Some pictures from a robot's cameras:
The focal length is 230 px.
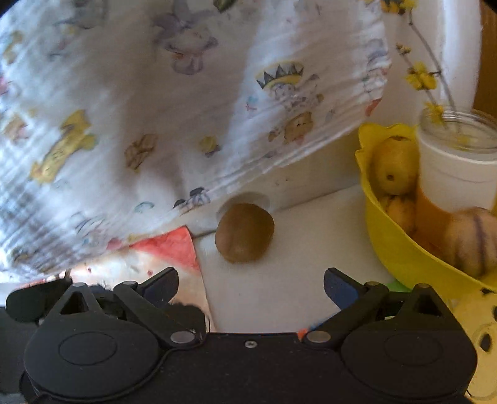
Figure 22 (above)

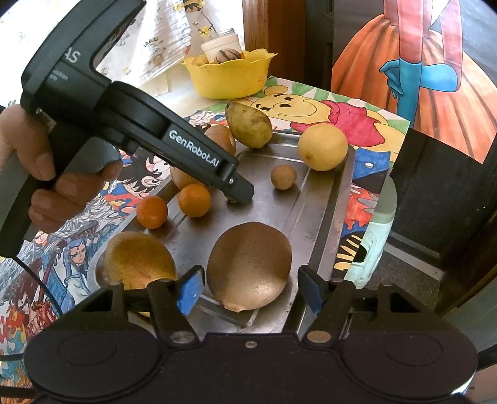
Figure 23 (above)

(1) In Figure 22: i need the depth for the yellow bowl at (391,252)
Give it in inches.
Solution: 6.5
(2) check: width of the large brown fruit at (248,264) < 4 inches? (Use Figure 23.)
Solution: Yes.
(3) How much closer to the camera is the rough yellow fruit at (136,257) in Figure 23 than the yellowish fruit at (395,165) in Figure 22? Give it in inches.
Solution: 1.4
